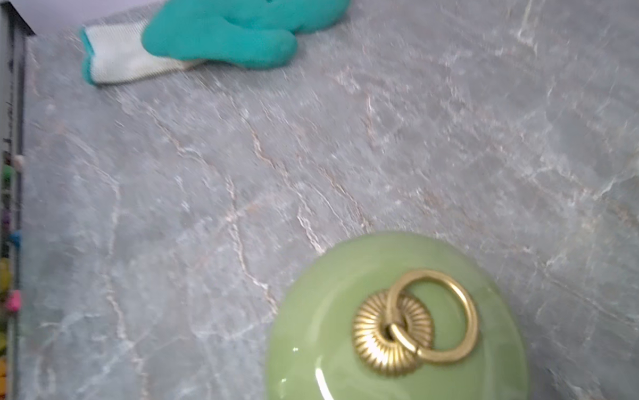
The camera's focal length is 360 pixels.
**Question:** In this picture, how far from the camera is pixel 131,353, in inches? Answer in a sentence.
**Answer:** The camera sees pixel 131,353 at a depth of 7.5 inches.

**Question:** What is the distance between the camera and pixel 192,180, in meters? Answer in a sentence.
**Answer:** The camera is separated from pixel 192,180 by 0.250 meters.

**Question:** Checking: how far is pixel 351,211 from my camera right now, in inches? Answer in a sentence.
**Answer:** In camera coordinates, pixel 351,211 has a depth of 8.6 inches.

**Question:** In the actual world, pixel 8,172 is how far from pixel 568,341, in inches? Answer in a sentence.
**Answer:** The estimated distance from pixel 568,341 to pixel 8,172 is 14.5 inches.

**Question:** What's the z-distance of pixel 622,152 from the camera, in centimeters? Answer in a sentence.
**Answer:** The camera sees pixel 622,152 at a depth of 21.4 centimeters.

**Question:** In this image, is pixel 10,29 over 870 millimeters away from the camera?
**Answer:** nope

